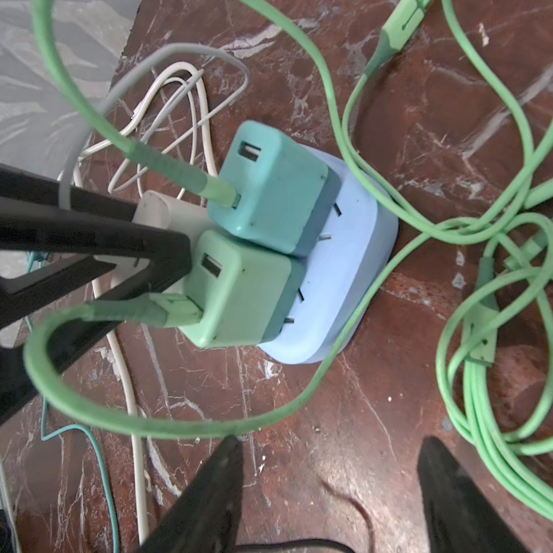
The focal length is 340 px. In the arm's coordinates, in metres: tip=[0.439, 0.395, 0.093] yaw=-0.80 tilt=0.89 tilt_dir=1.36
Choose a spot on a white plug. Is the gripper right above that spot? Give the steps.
White plug: pixel (346, 260)
Going straight down, the gripper lands at: (416, 407)
Gap right in the image ≈ -0.019 m
Gap up in the image ≈ 0.061 m
Image right, in the arm's axes = (cos(yaw), sin(yaw)) = (cos(-0.80), sin(-0.80)) = (0.697, -0.717)
Image up, in the arm's axes = (-sin(yaw), cos(yaw)) = (0.717, 0.697)
Move = gap right × image right + gap up × image up = -0.019 × (0.697, -0.717) + 0.061 × (0.717, 0.697) = (0.030, 0.056) m
New position = tip + move = (0.439, 0.395) + (0.030, 0.056) = (0.469, 0.451) m
Length of the move = √(0.030² + 0.056²) = 0.064 m
Lined up (within 0.02 m)? 0.064 ≥ 0.02, so no
